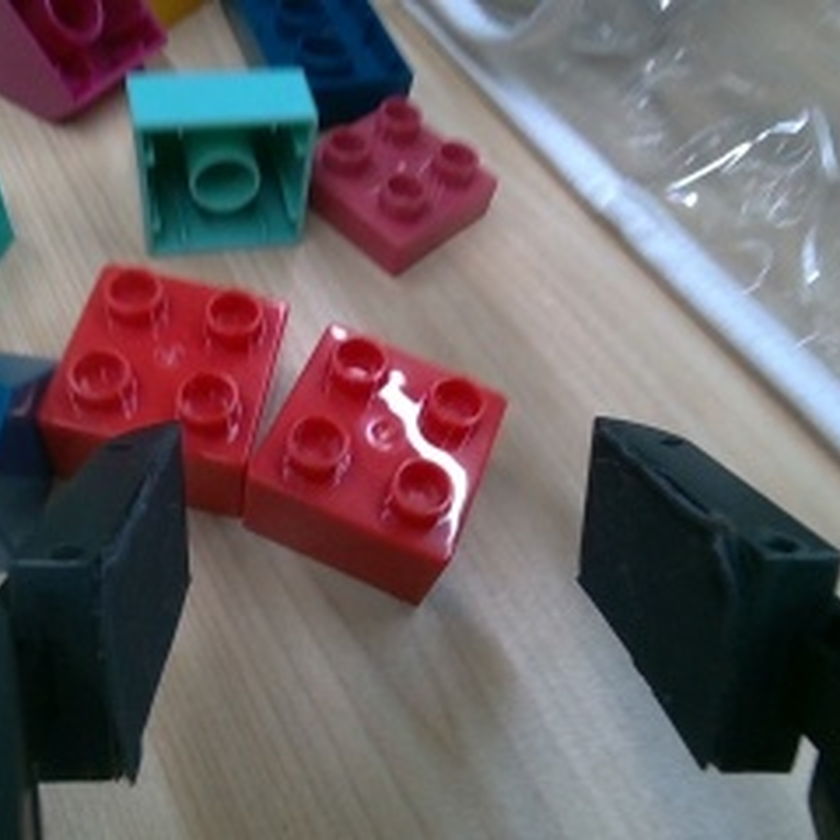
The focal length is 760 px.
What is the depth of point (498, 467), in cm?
13.7
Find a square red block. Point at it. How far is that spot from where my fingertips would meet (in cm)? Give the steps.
Where the fingertips would meet: pixel (384, 464), depth ≈ 11.2 cm
Square red block: pixel (372, 449), depth ≈ 11.4 cm
Forward = object depth − fingertip depth = 11.4 − 11.2 = 0.2 cm
Right of the fingertips ≈ -0.2 cm
Down from the fingertips ≈ -0.2 cm
Straight-line distance = √(forward² + right² + down²) = √(0.2² + (-0.2)² + (-0.2)²) = 0.3 cm
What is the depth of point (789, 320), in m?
0.16
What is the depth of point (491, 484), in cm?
13.4
